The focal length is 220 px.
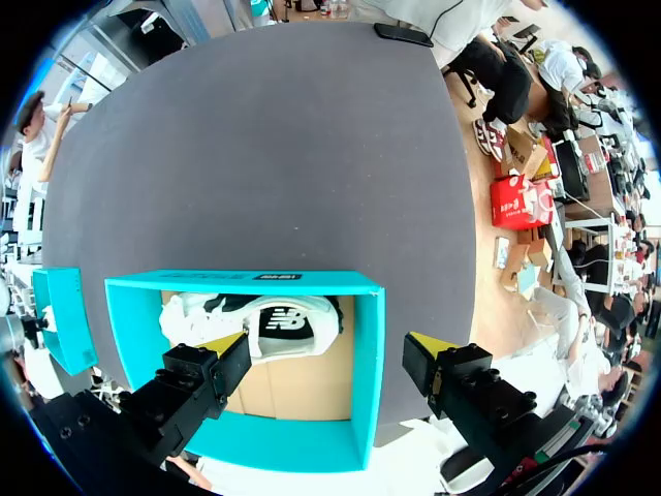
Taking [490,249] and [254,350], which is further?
[490,249]

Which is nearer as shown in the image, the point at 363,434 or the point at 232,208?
the point at 363,434

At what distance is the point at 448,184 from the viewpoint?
0.341 m

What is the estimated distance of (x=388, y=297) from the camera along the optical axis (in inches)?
13.38

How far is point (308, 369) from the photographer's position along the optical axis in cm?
33.1

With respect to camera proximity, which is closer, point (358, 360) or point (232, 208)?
point (358, 360)

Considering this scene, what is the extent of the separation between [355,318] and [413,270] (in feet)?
0.404

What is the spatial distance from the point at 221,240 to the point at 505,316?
1726mm

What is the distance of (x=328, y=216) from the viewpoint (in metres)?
0.334

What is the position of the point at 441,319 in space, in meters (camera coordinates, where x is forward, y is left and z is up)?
(0.345, -0.204, -0.121)

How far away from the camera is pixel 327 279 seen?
0.242 metres

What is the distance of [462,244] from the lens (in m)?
0.344

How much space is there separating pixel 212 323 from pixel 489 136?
1.523 m

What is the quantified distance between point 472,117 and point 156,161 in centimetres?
181.2

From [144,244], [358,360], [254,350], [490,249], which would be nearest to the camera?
[254,350]

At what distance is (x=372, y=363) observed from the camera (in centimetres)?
21.1

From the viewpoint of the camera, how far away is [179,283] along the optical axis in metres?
0.193

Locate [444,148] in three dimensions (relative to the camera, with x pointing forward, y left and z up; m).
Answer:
(0.340, -0.222, 0.200)

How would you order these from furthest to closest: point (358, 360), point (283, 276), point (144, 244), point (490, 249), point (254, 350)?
point (490, 249), point (144, 244), point (358, 360), point (283, 276), point (254, 350)

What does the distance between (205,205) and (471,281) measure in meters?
0.500

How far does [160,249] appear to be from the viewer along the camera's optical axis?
1.061 feet

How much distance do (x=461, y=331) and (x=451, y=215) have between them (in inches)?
8.71

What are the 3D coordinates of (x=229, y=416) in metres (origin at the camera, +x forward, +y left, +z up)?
(0.309, 0.196, -0.325)
